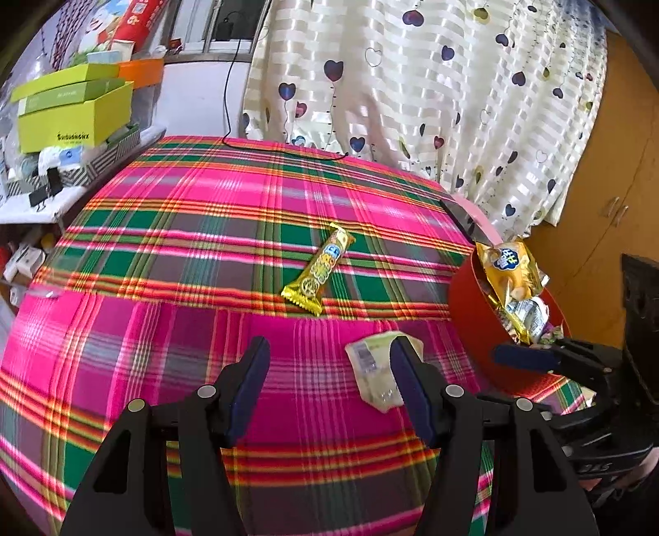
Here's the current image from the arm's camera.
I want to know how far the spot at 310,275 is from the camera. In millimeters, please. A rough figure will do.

222

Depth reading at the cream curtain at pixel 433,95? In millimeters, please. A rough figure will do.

541

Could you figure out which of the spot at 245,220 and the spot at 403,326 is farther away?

spot at 245,220

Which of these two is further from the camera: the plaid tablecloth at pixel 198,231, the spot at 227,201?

spot at 227,201

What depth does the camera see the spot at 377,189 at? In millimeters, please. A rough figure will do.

474

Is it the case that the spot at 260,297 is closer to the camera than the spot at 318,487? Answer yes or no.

no

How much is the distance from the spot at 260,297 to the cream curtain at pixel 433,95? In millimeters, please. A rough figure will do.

724

